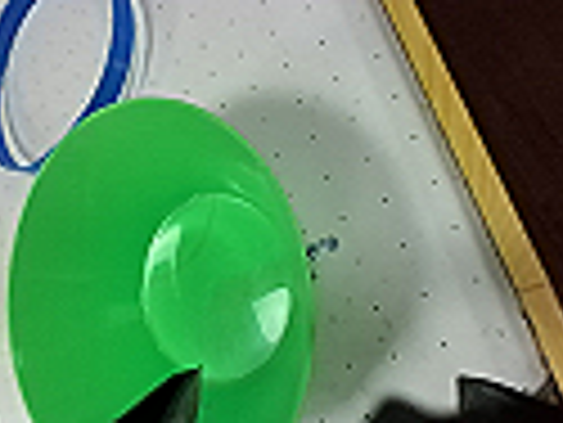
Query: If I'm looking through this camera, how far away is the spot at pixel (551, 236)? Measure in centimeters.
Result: The estimated depth of the spot at pixel (551, 236) from the camera is 80.8 cm.
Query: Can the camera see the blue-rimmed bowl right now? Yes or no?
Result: Yes
